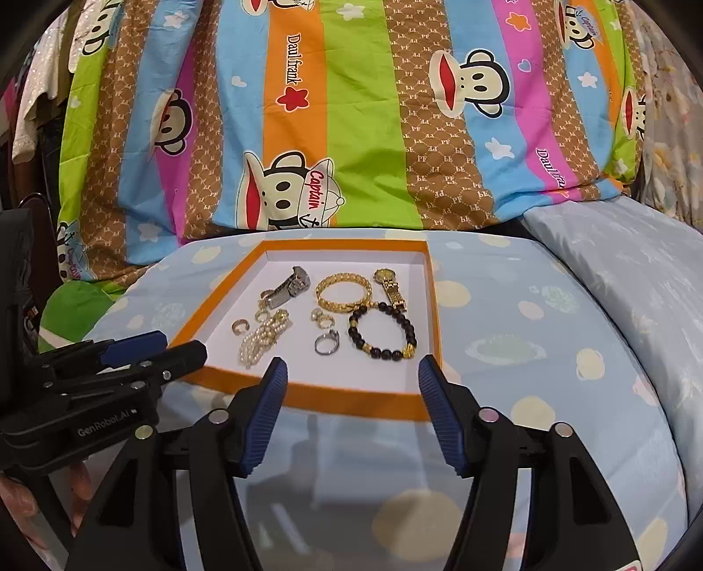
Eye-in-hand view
Distance of the surface at (527, 473) from camera < 0.05 m? no
Distance of the surface at (163, 113) from camera < 0.18 m? no
Distance of the surface at (371, 416) from camera < 0.4 m? yes
Distance of the surface at (509, 210) from camera < 0.2 m? no
Distance of the surface at (293, 211) from camera < 1 m? yes
